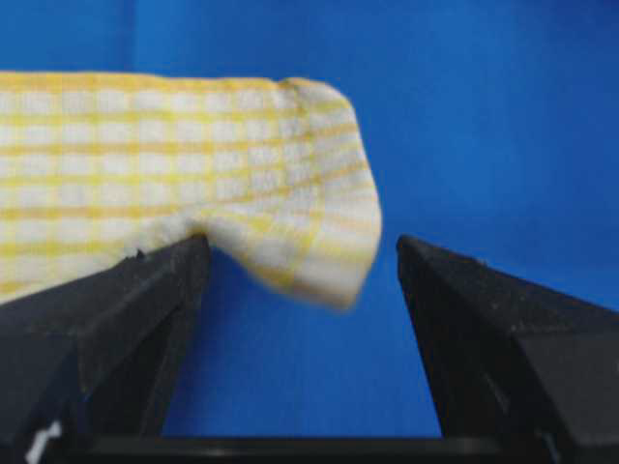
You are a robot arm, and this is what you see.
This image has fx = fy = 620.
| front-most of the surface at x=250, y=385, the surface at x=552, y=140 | The surface at x=250, y=385 |
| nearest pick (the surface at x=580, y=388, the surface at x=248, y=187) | The surface at x=580, y=388 |
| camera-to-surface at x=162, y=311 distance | 127 mm |
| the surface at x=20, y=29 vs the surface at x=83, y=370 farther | The surface at x=20, y=29 |
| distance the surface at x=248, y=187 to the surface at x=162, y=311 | 82 mm |
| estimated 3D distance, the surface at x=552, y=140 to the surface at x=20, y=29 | 219 mm |
